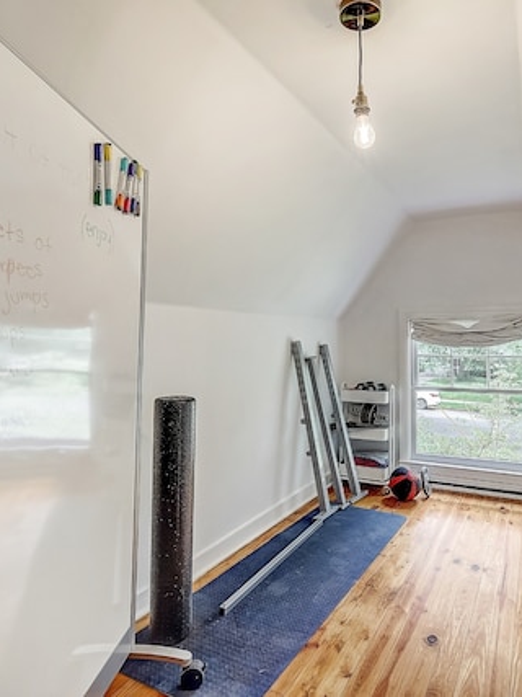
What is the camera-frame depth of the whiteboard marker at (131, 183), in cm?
147.5
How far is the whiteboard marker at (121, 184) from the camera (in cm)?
141.5
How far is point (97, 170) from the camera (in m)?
1.295
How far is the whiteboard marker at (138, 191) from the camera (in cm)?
154.7
